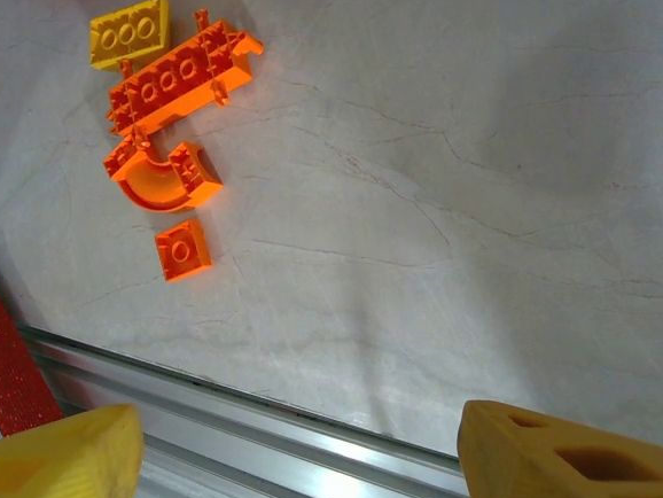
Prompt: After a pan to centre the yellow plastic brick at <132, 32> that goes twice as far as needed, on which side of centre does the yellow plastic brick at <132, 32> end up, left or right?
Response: right

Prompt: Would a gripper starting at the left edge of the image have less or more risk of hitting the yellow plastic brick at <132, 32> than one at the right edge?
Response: more

